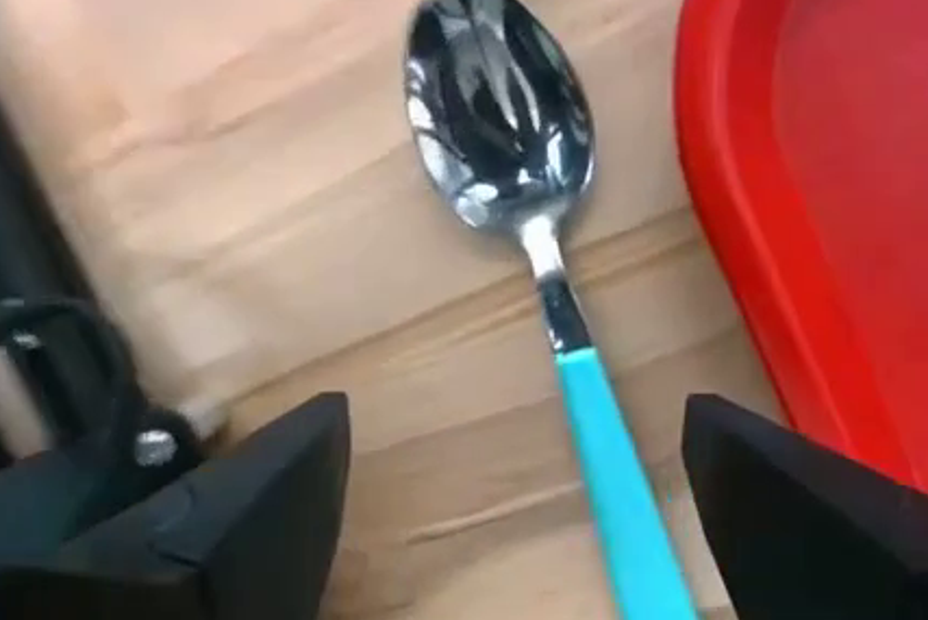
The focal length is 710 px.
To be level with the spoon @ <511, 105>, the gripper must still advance 69 mm.
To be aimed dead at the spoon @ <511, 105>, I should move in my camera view up.
